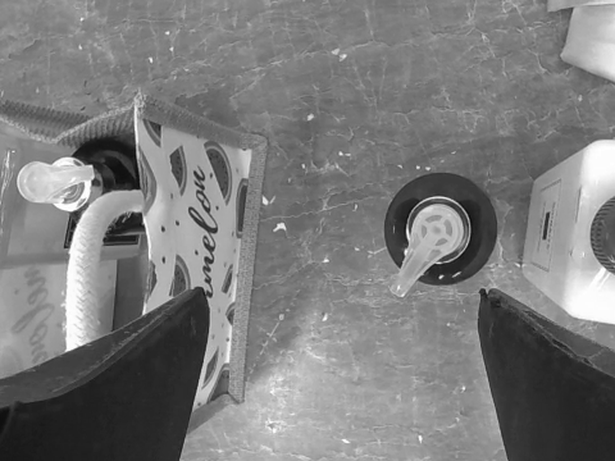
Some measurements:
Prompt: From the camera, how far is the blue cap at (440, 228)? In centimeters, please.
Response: ~19.7 centimeters.

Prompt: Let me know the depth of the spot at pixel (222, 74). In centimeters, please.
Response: ~42.1 centimeters.

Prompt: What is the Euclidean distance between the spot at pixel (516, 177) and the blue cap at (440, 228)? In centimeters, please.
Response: ~18.8 centimeters.

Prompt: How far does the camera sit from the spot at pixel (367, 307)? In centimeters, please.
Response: ~38.6 centimeters.

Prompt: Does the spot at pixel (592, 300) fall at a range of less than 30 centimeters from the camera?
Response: Yep.

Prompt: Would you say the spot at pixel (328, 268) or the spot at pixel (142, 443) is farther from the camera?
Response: The spot at pixel (328, 268).

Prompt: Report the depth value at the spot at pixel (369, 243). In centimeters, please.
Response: ~38.6 centimeters.

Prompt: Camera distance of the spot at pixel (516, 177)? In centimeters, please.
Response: ~35.2 centimeters.

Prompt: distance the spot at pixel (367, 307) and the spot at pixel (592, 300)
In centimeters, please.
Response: ~20.8 centimeters.

